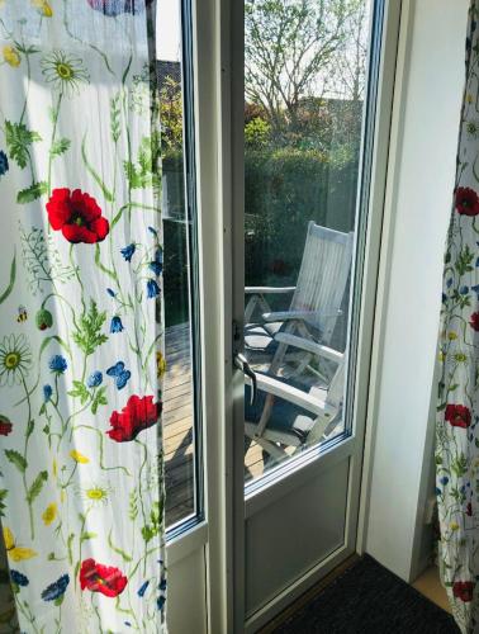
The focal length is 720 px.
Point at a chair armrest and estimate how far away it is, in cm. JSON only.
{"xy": [289, 393], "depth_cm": 365.5}
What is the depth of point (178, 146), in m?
2.90
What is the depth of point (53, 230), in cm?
236.9
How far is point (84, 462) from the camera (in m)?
2.56
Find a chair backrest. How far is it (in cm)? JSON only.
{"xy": [323, 277], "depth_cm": 361.8}
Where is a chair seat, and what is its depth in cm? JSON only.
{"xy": [281, 416], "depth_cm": 363.4}
